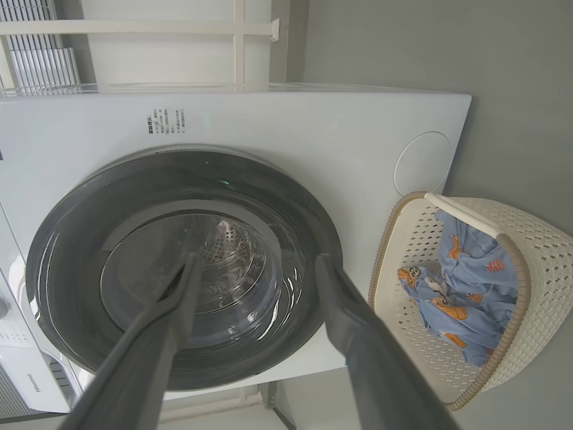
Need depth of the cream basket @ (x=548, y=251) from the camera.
Its depth is about 32.9 centimeters.
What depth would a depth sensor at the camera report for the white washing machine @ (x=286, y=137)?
I'd estimate 40.3 centimeters.
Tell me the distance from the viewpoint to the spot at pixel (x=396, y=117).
Somewhere near 44.4 centimeters.
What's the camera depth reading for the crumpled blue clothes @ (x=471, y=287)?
I'd estimate 40.6 centimeters.
